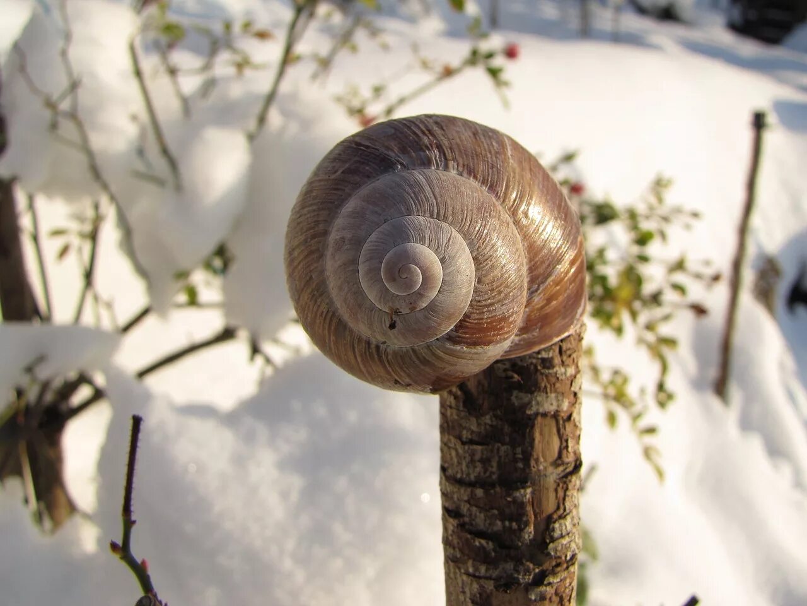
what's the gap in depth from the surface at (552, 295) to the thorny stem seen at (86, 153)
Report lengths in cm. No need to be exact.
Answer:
13 centimeters
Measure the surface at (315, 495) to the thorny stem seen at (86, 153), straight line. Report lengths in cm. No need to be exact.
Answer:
18 centimeters
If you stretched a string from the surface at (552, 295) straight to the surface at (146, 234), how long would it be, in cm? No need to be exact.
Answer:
20 centimeters
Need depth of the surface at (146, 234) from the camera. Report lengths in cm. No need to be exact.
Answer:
43 centimeters
